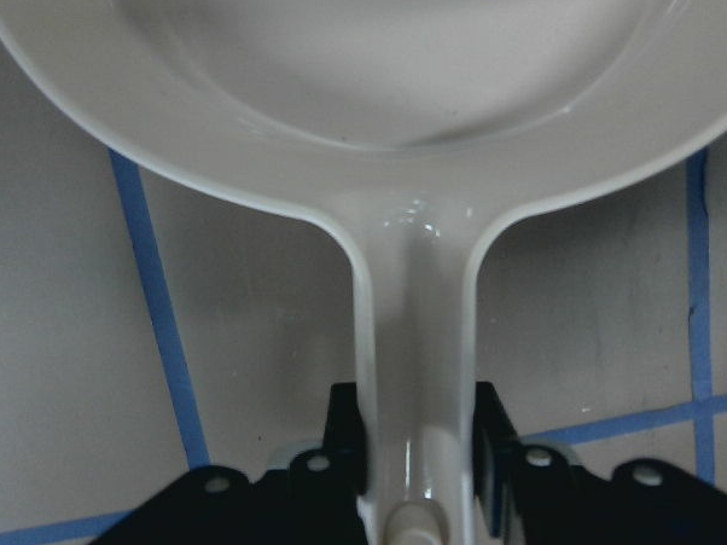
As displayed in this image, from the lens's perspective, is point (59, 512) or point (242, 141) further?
point (59, 512)

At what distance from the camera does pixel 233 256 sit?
24.0 cm

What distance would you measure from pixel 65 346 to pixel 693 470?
30.4 centimetres

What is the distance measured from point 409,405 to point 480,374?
0.394ft

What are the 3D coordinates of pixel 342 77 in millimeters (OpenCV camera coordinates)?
(-7, -63, 184)

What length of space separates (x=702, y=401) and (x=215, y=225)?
0.244m

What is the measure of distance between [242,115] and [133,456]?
165 mm

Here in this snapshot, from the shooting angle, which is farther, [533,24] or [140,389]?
[140,389]

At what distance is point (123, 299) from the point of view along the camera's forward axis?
24.0cm

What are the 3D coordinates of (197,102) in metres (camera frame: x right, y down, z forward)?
(-0.051, -0.053, 0.176)

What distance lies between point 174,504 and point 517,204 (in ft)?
0.332

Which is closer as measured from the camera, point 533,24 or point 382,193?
point 382,193

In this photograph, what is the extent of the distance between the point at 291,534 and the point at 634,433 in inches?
9.25

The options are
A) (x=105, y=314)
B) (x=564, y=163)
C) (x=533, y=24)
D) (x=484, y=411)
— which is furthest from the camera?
(x=105, y=314)

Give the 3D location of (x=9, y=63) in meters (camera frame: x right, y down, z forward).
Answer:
(-0.135, -0.080, 0.217)

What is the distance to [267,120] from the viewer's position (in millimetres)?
185

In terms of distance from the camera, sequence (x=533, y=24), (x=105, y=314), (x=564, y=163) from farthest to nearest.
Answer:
(x=105, y=314)
(x=533, y=24)
(x=564, y=163)

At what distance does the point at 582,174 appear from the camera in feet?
0.476

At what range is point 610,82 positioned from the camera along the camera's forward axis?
0.177 meters

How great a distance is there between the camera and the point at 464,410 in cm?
14.3

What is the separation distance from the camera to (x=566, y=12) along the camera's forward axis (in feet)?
0.589

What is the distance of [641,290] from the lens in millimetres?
257

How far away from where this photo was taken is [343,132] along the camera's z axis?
18.8 centimetres
